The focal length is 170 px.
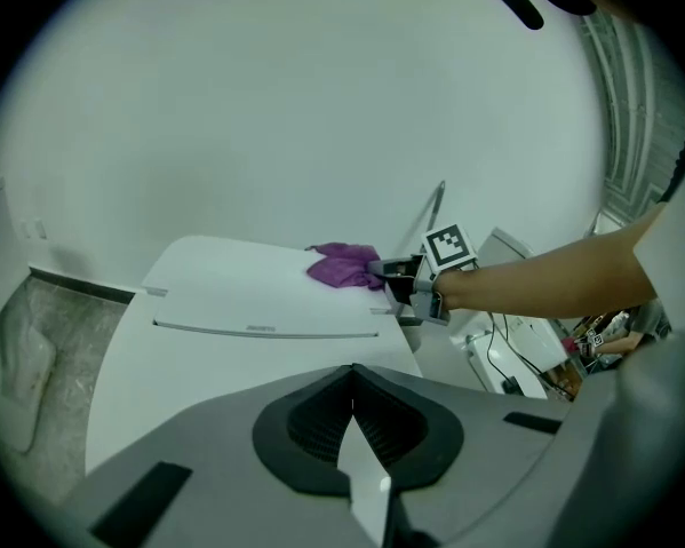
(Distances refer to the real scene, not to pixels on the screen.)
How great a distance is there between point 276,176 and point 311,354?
46.5 centimetres

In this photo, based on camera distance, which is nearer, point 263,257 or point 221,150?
point 263,257

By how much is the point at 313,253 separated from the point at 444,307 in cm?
27.2

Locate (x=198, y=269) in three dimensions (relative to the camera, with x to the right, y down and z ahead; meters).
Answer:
(-0.224, -0.008, 0.225)

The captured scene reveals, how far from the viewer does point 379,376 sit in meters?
0.086

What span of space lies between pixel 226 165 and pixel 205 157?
6.9 cm

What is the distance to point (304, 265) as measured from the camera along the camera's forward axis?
32.7cm

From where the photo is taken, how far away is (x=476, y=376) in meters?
0.367

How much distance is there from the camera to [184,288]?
19.3 cm

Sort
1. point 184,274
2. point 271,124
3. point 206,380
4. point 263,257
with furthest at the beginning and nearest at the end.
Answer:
point 271,124 → point 263,257 → point 184,274 → point 206,380

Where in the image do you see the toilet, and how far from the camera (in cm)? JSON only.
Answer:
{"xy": [226, 319], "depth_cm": 19.2}

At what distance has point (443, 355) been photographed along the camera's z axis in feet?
1.628

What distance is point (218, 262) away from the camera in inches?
9.93

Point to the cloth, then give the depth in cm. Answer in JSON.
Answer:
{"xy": [344, 265], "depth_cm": 33.4}

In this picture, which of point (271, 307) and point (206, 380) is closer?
point (206, 380)

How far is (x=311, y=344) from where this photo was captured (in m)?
0.214

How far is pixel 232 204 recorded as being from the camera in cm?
44.9

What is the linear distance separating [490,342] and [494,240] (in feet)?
1.083

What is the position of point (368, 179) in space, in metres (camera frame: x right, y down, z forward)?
(0.080, -0.292, 0.491)
